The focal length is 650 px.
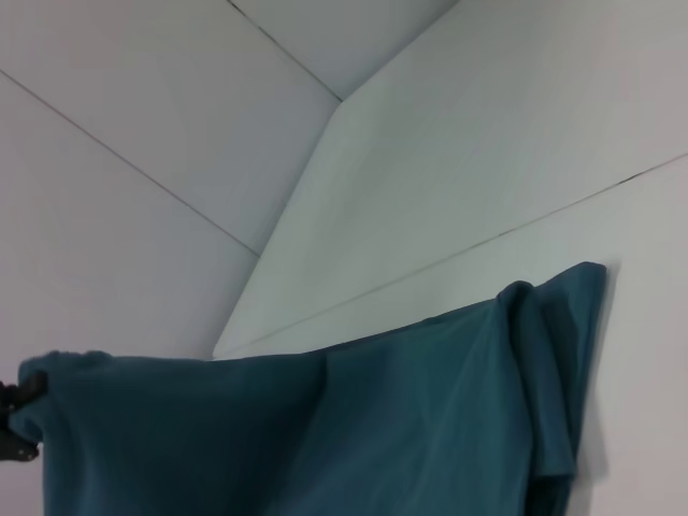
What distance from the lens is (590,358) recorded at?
374 millimetres

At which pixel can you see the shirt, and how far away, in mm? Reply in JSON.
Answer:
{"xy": [410, 419], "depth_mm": 462}

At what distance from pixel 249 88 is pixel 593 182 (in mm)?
838

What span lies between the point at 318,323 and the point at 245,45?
68.2cm

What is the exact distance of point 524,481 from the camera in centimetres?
34.5

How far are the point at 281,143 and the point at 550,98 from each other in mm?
677

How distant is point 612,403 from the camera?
1.127 ft

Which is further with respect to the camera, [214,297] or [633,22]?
[214,297]

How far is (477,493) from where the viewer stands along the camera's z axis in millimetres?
368

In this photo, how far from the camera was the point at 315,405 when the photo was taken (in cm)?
52.9

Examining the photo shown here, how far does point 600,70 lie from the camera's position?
563mm

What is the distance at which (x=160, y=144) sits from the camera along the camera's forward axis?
3.479ft

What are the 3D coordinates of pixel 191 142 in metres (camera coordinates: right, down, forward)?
(-0.265, -0.198, 1.093)

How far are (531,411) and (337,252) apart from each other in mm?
474

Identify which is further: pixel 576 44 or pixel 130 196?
pixel 130 196

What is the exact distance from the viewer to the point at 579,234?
0.448 metres

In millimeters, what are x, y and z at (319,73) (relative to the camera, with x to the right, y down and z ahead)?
(-59, -361, 1258)

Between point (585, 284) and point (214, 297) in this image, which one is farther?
point (214, 297)
